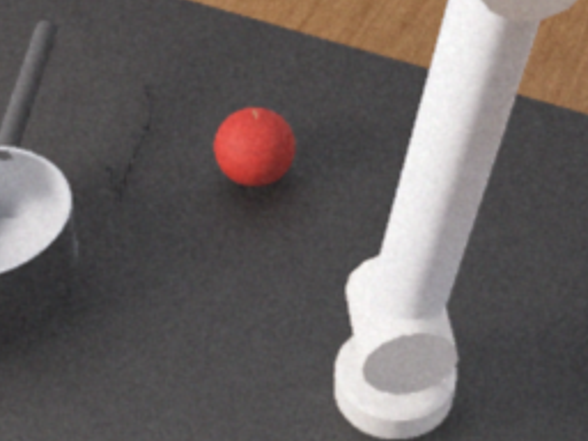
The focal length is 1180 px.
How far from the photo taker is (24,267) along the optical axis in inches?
41.25

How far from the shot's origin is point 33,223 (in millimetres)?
1203

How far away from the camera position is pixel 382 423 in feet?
3.310

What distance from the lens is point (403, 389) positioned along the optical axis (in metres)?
0.987

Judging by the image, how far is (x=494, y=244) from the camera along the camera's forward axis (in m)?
1.188

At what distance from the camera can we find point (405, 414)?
100.2 cm

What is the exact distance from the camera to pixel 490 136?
2.676ft

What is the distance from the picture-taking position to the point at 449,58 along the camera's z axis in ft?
2.561

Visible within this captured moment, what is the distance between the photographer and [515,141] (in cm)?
130.0
